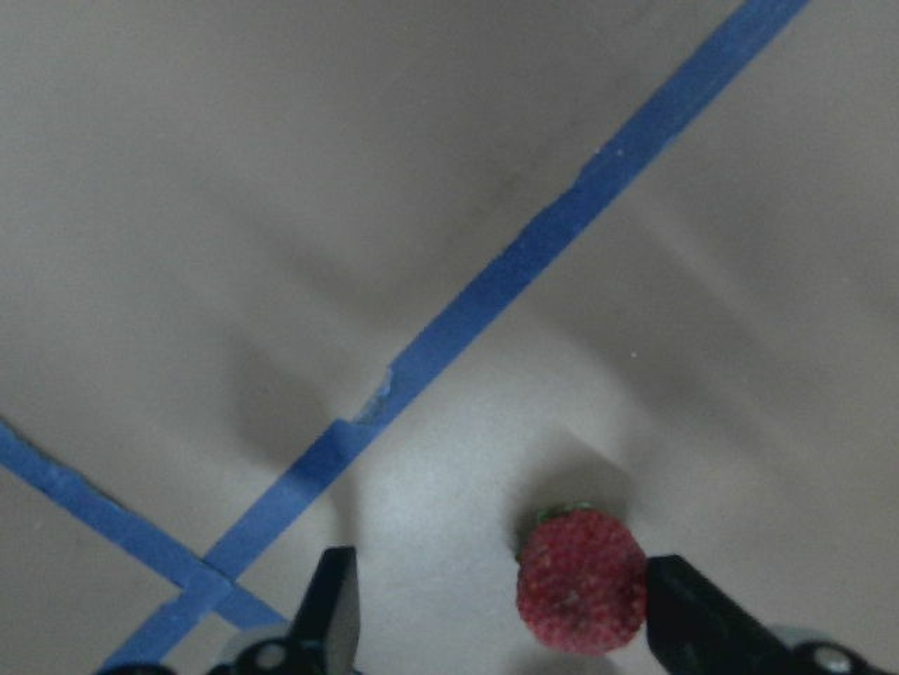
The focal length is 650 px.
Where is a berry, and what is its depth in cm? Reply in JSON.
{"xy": [582, 573], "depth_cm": 14.1}
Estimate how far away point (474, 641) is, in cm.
16.8
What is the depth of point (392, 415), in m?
0.149
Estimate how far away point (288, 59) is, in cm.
12.6
